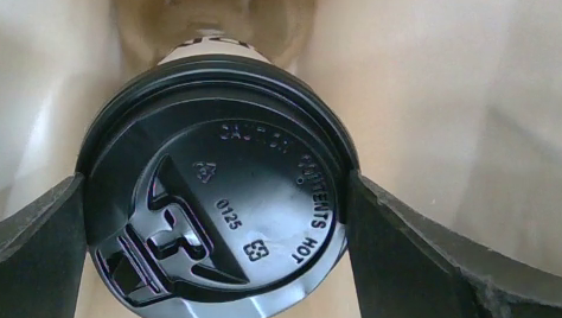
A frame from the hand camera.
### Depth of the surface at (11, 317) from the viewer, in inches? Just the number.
3.4

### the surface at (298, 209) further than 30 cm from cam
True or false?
False.

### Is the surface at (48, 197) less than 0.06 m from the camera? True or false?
False.

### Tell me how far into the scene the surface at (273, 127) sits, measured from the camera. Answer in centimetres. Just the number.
13.9

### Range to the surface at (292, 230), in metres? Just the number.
0.150

